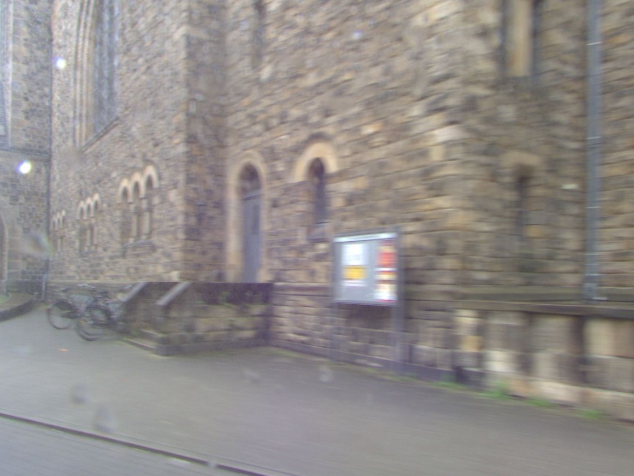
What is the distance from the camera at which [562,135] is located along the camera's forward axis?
8669mm

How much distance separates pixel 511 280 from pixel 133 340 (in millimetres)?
7090

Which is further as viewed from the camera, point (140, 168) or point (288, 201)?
point (140, 168)

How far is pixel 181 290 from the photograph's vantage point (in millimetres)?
9379

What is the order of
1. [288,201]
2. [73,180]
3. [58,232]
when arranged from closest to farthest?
1. [288,201]
2. [73,180]
3. [58,232]

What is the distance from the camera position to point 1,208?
23.6 meters

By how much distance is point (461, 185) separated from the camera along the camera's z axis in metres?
7.13

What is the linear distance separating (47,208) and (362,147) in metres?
20.9

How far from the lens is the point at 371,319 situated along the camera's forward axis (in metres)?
8.09

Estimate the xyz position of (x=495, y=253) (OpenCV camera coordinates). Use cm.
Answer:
(243, 20, 745)

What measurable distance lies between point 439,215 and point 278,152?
436 centimetres

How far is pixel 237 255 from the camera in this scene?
12180 mm

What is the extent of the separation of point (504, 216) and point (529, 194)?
39.7 inches

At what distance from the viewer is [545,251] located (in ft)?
27.1

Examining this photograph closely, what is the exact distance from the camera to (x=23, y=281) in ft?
78.1

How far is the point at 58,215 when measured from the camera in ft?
76.4

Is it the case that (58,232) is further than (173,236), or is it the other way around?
(58,232)

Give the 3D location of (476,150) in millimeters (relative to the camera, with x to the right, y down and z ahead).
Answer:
(2090, -1104, 7257)

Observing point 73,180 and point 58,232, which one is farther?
point 58,232

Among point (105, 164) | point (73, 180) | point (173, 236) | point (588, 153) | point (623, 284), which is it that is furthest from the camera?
point (73, 180)

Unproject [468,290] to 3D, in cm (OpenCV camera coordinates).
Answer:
(198, 67, 711)

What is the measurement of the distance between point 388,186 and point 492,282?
6.58 feet

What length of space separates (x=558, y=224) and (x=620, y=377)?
3.63m
